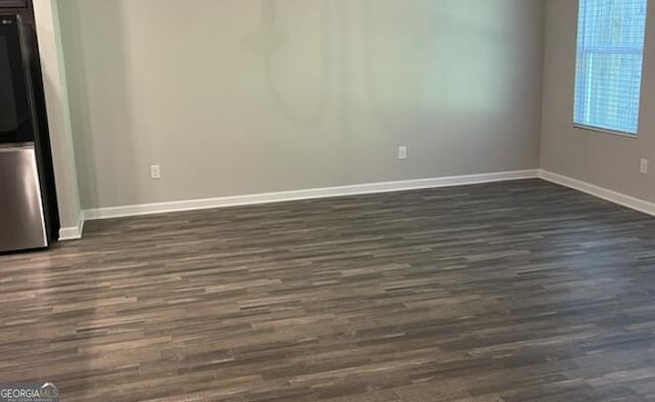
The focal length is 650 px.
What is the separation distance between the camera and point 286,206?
18.6ft

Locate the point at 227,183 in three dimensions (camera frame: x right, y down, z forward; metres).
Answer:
(-0.88, -0.15, 5.72)

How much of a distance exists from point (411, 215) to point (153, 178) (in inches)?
87.3

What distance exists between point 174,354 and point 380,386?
3.19ft

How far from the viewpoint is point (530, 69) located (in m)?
6.28

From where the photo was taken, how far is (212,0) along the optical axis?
5.34 meters

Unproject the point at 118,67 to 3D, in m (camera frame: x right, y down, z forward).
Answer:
(-1.70, -1.09, 5.27)

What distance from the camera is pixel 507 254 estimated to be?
13.9ft

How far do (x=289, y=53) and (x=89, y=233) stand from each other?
2231 millimetres

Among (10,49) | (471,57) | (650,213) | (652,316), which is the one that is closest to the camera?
(652,316)

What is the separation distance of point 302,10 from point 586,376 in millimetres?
3945

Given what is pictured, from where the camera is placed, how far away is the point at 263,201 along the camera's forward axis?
581 cm

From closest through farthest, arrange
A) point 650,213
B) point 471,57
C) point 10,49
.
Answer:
point 10,49 → point 650,213 → point 471,57

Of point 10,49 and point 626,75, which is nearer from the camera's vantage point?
point 10,49

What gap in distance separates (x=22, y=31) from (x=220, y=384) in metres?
2.94

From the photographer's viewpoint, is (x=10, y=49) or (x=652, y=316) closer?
(x=652, y=316)

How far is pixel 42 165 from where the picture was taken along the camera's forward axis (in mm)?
4672

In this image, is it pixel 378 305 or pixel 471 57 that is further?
pixel 471 57

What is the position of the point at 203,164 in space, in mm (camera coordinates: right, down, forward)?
(-1080, -320, 5625)

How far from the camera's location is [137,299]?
144 inches

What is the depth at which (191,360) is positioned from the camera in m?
2.91

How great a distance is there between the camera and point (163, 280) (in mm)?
3930

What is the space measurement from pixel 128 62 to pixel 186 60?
467 millimetres
